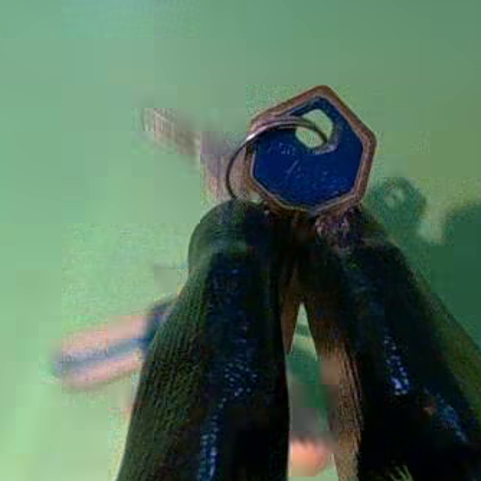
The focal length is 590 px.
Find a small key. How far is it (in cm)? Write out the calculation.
Position in the image: (318, 179)
Edges: (253, 145), (372, 155)
Span in the image = sqrt((372 - 253)^2 + (155 - 145)^2) = 119 px
Actual span ≈ 2.0 cm
Distance from the camera = focal length * actual span / span in the image = 590 * 2.0 / 119 = 9.9 cm
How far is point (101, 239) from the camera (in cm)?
16.3
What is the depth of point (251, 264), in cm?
7.8
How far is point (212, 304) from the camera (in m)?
0.070
